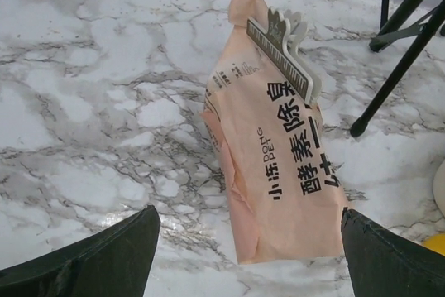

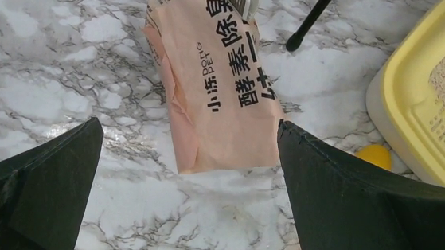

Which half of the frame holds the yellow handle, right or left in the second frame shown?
Right.
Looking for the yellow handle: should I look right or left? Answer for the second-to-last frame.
Right.
